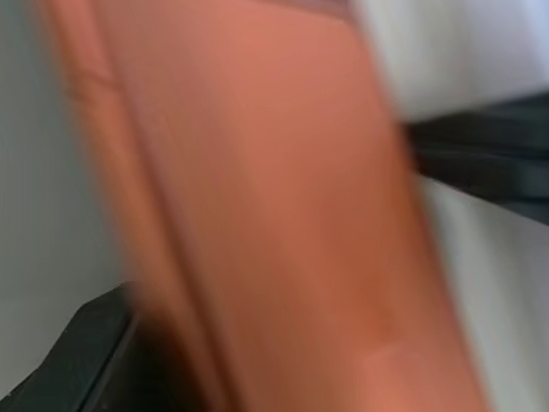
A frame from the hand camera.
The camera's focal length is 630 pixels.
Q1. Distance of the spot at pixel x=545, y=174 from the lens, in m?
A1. 0.137

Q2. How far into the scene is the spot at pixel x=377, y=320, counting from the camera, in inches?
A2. 4.2

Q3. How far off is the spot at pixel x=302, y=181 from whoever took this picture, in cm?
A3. 10.5

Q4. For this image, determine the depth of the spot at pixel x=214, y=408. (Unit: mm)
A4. 76

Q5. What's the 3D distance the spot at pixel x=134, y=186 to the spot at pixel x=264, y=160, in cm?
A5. 2.6

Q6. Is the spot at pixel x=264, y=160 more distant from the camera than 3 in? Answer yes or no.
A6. Yes.

